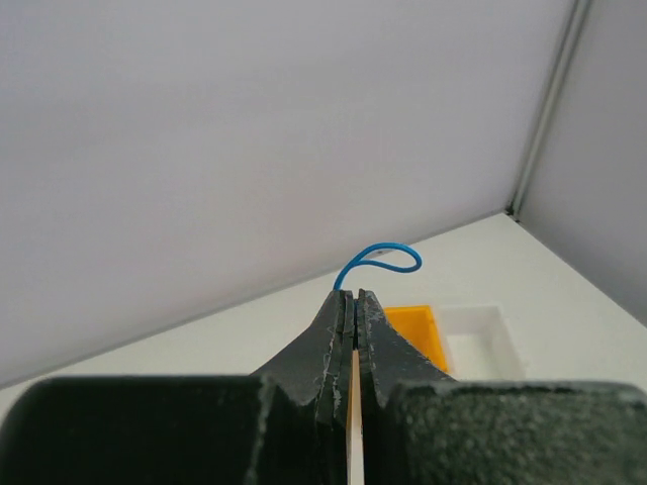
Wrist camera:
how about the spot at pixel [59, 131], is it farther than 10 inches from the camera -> yes
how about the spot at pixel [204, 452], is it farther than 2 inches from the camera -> no
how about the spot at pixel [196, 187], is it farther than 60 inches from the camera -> no
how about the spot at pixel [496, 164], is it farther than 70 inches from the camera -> no
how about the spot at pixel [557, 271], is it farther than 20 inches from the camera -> yes
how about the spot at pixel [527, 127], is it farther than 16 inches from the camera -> yes
